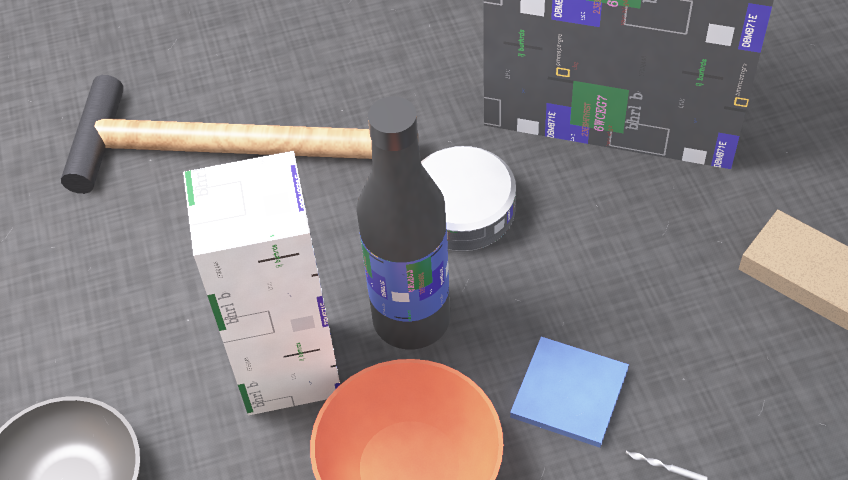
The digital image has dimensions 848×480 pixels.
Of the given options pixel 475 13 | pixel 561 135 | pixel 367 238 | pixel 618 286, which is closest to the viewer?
pixel 367 238

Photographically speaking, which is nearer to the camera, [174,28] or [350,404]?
[350,404]

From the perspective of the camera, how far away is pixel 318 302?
799mm

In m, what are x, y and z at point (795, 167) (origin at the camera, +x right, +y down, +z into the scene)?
(0.304, -0.059, 1.009)

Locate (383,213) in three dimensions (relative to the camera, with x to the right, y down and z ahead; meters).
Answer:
(-0.026, -0.017, 0.802)

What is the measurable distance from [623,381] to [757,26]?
0.273 m

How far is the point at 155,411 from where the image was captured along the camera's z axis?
0.903 meters

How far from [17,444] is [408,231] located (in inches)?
12.74

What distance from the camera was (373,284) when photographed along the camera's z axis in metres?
0.872

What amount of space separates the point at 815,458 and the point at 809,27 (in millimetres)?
425

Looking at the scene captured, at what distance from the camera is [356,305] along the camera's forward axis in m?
0.949

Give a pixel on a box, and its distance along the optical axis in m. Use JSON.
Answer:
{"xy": [262, 280], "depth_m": 0.766}

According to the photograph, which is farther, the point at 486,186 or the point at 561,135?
the point at 561,135

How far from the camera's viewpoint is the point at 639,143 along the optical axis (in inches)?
39.95

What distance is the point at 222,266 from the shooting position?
74.6 centimetres

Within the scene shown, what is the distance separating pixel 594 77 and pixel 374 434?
328 mm

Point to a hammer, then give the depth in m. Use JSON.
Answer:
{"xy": [190, 137], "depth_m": 1.027}

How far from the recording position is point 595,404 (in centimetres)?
88.2

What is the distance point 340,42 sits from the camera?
3.659ft
